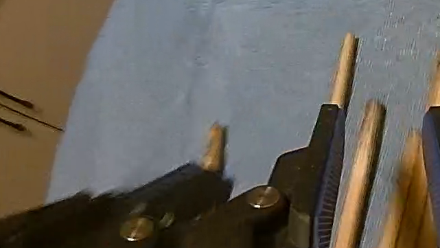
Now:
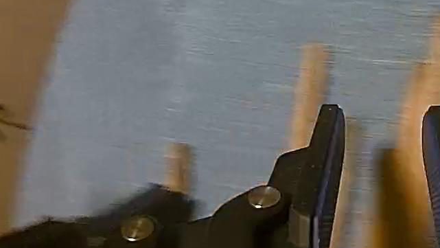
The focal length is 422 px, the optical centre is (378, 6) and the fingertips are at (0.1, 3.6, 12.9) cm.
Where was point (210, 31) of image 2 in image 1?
[248, 24]
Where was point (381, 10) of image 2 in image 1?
[409, 5]
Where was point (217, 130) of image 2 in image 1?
[254, 114]
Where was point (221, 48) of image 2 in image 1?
[258, 40]
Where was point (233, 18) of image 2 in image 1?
[269, 12]
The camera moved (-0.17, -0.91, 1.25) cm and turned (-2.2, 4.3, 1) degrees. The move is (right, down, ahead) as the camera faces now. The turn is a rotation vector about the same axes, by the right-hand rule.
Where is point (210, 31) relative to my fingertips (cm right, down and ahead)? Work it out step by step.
Same point in image 1: (248, 24)
Lens distortion: large, but it has little effect on this depth
With the camera's turn undone = (248, 24) rotated by (2.2, -4.3, -1) degrees = (213, 11)
Shift in y = 11 − 31 = -20 px
Pixels from centre = 11 − 6 = 5 px
Depth = (focal length × move down − pixels from centre × move ahead) ÷ shift = (422 × (-0.91) − 5 × 1.25) ÷ (-20) = (-384.02 − 6.25) ÷ (-20) = -390.27 ÷ (-20) = 19.5 cm
Right of the camera ≈ -8.2 cm
Down from the camera ≈ 1.2 cm
From the fingertips = (right, down, depth) − fingertips = (-8.2, 1.2, 19.5) − (0.1, 3.6, 12.9) = (-8.3, -2.4, 6.6) cm
Between the fingers? no
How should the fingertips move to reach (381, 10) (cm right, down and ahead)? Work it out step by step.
Same point in image 1: (409, 5)
Lens distortion: small
With the camera's turn undone = (409, 5) rotated by (2.2, -4.3, -1) degrees = (377, -11)
Shift in y = -11 − 10 = -21 px
Pixels from centre = -11 − 6 = -17 px
Depth = (focal length × move down − pixels from centre × move ahead) ÷ shift = (422 × (-0.91) − (-17) × 1.25) ÷ (-21) = (-384.02 − (-21.25)) ÷ (-21) = -362.77 ÷ (-21) = 17.3 cm
Right of the camera = (x − centre x) × depth ÷ focal length = (381 − 378) × 17.3 ÷ 422 = 0.1 cm
Down from the camera = (y − centre y) × depth ÷ focal length = (10 − 6) × 17.3 ÷ 422 = 0.2 cm
From the fingertips = (right, down, depth) − fingertips = (0.1, 0.2, 17.3) − (0.1, 3.6, 12.9) = (0.0, -3.4, 4.4) cm
Between the fingers? no
